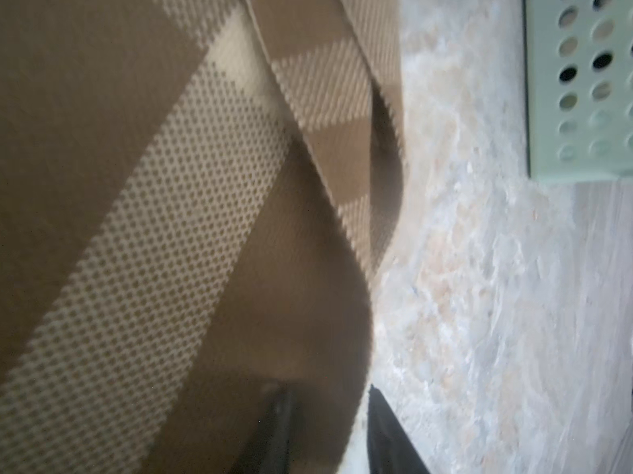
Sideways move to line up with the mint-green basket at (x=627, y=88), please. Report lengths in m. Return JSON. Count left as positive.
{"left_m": -0.183}
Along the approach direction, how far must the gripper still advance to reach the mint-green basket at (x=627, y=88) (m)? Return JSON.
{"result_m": 0.128}
